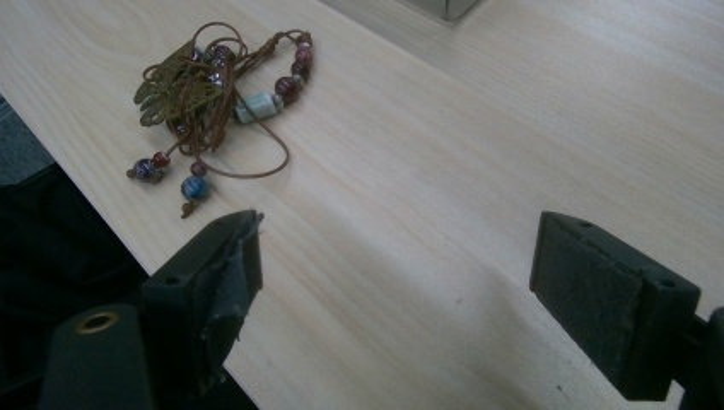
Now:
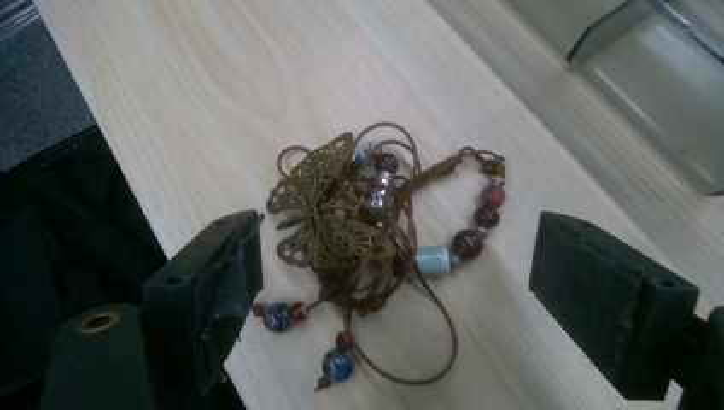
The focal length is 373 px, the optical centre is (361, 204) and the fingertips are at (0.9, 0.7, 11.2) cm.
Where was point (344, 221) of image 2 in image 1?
[188, 87]
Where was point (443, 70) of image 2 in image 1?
out of view
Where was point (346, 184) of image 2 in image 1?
[189, 65]
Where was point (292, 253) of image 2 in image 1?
[151, 117]
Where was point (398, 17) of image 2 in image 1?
out of view
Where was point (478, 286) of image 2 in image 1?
[304, 118]
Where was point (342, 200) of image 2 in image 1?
[187, 78]
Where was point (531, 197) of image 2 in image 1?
[336, 55]
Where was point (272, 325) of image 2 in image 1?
[141, 174]
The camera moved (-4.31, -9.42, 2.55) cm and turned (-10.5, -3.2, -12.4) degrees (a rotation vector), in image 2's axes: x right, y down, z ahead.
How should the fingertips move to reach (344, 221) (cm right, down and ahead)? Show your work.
Same point in image 1: (188, 87)
Lens distortion: small
With the camera's turn undone = (188, 87) rotated by (10.5, 3.2, 12.4) degrees = (237, -25)
Parallax in y = -25 - 221 = -246 px
Pixels from centre = -25 - 204 = -229 px
Depth = (focal length · move down - pixels from centre · move ahead) / parallax = (373 · (-9.42) - (-229) · 2.55) / (-246) = (-3513.66 - (-583.95)) / (-246) = -2929.71 / (-246) = 11.9 cm
Right of the camera = (x - centre x) · depth / focal length = (344 - 361) · 11.9 / 373 = -0.5 cm
Down from the camera = (y - centre y) · depth / focal length = (221 - 204) · 11.9 / 373 = 0.5 cm
Offset = (right, down, depth) - fingertips = (-0.5, 0.5, 11.9) - (0.9, 0.7, 11.2) = (-1.4, -0.2, 0.7) cm
If I closed now, would that point be between the fingertips? maybe
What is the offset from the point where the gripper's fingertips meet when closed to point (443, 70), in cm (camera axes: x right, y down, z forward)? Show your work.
Same point in image 1: out of view, so can't triangulate
Estimated depth ≈ 14.2 cm
Right of the camera = (x - centre x) · depth / focal length = (443 - 361) · 14.2 / 373 = 3.1 cm
Down from the camera = (y - centre y) · depth / focal length = (70 - 204) · 14.2 / 373 = -5.1 cm
Offset = (right, down, depth) - fingertips = (3.1, -5.1, 14.2) - (0.9, 0.7, 11.2) = (2.2, -5.8, 3.0) cm
If I closed now, would that point be between the fingertips? no
